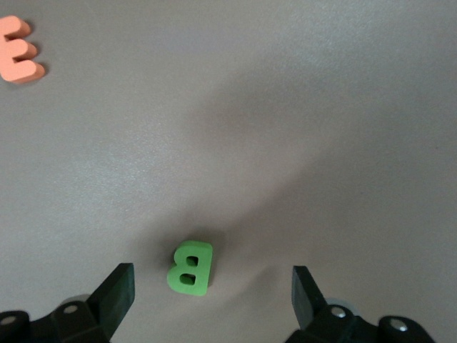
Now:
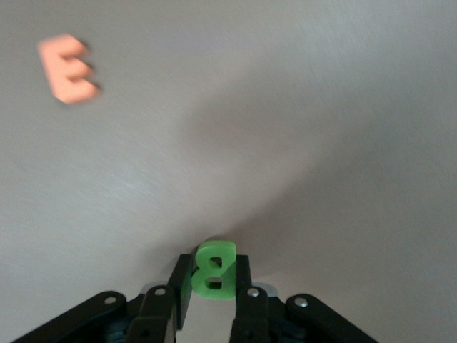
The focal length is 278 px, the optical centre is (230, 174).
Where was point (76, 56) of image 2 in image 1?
[22, 37]
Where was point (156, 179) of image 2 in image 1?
[106, 159]
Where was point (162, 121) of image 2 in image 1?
[110, 102]
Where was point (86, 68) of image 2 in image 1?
[33, 49]
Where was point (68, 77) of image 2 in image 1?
[14, 58]
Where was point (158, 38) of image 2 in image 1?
[104, 20]
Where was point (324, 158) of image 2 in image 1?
[269, 139]
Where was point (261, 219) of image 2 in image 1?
[209, 198]
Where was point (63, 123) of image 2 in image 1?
[14, 105]
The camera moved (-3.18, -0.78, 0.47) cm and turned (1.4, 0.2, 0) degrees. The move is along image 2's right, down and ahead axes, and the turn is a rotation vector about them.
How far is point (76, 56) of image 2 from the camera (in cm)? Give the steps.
Match in image 1: (22, 37)
Lens distortion: small
Without the rotation = (22, 37) rotated by (-1.4, -0.2, 0) degrees = (23, 45)
Shift in x = 23 − 76 = -53 px
Pixels from centre = 23 − 230 = -207 px
Depth = (focal length × move right − pixels from centre × move ahead) ÷ shift = (278 × (-3.18) − (-207) × 0.47) ÷ (-53) = (-884.04 − (-97.29)) ÷ (-53) = -786.75 ÷ (-53) = 14.8 cm
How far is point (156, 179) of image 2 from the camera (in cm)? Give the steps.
Match in image 1: (106, 159)
Lens distortion: small
Without the rotation = (106, 159) rotated by (-1.4, -0.2, 0) degrees = (105, 166)
Shift in x = 105 − 156 = -51 px
Pixels from centre = 105 − 230 = -125 px
Depth = (focal length × move right − pixels from centre × move ahead) ÷ shift = (278 × (-3.18) − (-125) × 0.47) ÷ (-51) = (-884.04 − (-58.75)) ÷ (-51) = -825.29 ÷ (-51) = 16.2 cm
